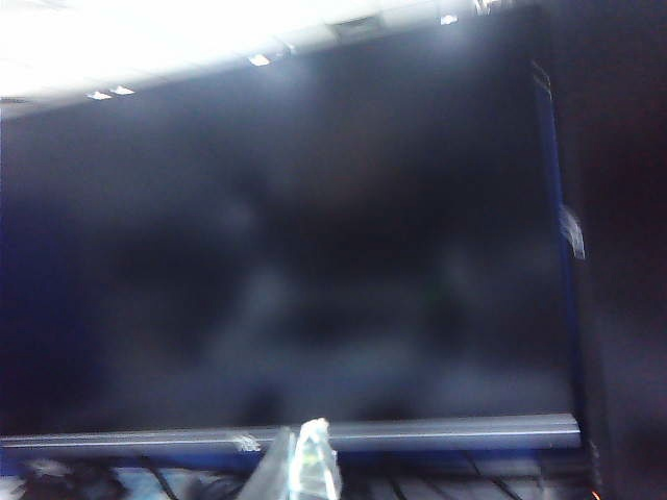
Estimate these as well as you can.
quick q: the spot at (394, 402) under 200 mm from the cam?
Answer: no
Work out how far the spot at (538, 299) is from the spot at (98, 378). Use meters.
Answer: approx. 0.443 m
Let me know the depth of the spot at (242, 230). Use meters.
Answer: approx. 0.437 m
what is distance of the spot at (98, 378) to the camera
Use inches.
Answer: approx. 19.7 in
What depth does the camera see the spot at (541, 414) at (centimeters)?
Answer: approx. 41.7 cm
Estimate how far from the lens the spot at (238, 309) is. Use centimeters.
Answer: approx. 45.3 cm
